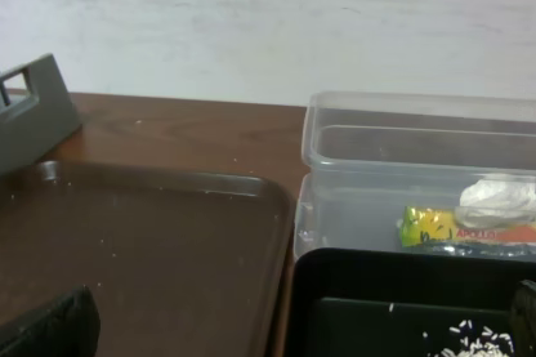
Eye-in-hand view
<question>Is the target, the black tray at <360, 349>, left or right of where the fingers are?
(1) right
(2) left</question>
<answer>1</answer>
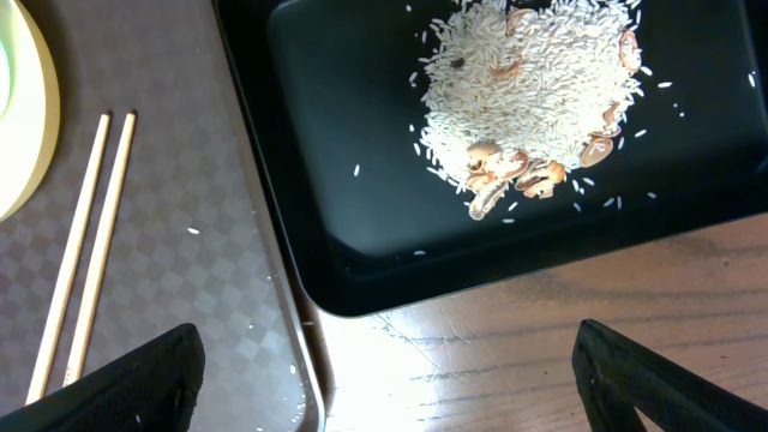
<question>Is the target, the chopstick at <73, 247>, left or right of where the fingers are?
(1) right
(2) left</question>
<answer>2</answer>
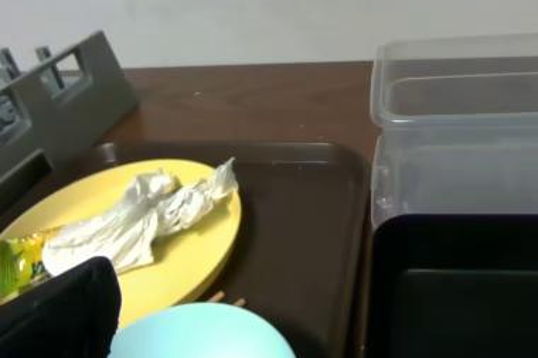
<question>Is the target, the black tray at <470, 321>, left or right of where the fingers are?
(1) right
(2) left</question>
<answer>1</answer>
